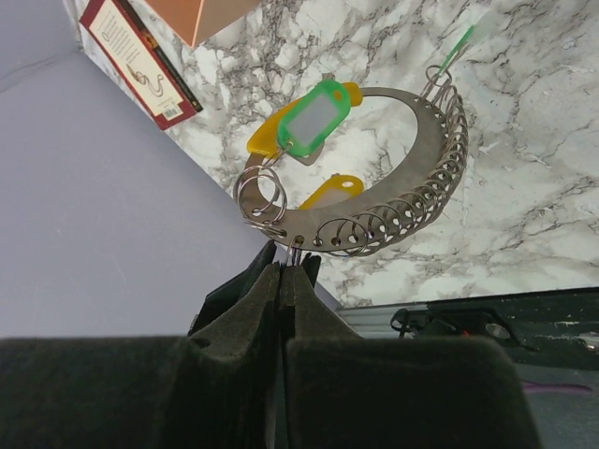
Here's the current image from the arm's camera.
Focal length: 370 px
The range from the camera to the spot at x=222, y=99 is 508 mm.
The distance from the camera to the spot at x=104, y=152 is 693 mm.
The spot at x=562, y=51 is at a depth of 235 mm.
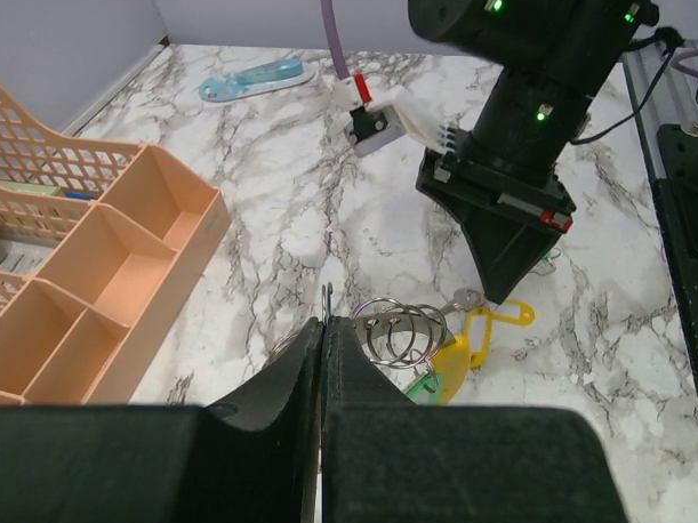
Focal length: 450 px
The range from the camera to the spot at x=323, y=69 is 666 mm.
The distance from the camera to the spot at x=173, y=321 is 392 mm.
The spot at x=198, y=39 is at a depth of 799 mm.
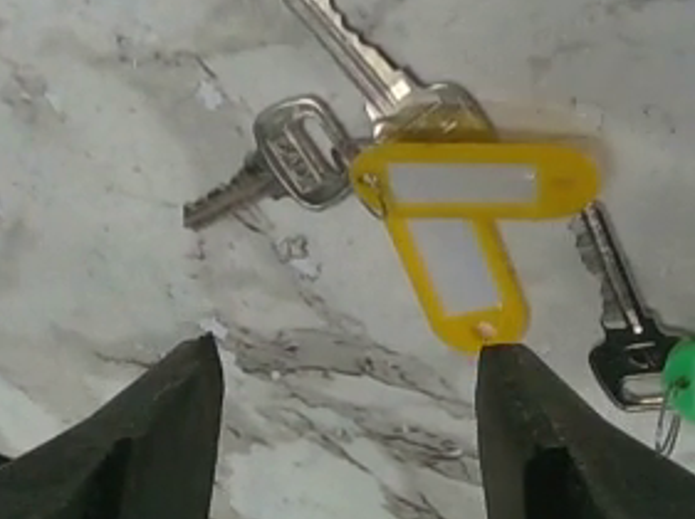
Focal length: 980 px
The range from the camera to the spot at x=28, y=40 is 228 mm.
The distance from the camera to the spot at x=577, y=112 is 184 mm.
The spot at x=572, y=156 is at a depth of 183 mm.
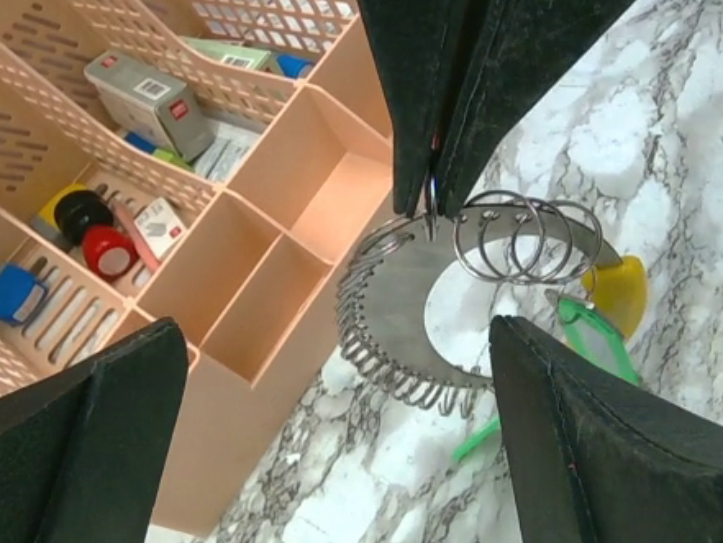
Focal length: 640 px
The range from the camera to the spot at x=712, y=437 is 79 mm.
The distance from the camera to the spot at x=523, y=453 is 123 mm.
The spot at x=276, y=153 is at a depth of 378 mm.
